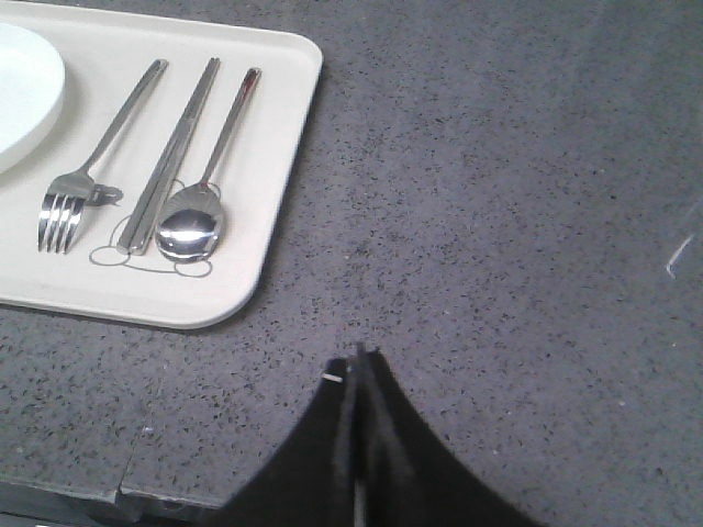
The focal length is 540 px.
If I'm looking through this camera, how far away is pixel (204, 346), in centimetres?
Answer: 27.3 centimeters
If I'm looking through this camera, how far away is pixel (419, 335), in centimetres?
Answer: 28.0 centimeters
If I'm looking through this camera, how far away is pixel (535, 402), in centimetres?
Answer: 26.1 centimeters
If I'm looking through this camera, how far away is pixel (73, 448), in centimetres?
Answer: 24.0 centimeters
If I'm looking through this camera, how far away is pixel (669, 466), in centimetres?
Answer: 24.5 centimeters
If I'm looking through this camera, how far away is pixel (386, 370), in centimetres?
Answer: 10.6 centimeters
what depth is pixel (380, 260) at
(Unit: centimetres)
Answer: 30.9 centimeters
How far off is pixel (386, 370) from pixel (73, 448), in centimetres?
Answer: 19.7 centimeters
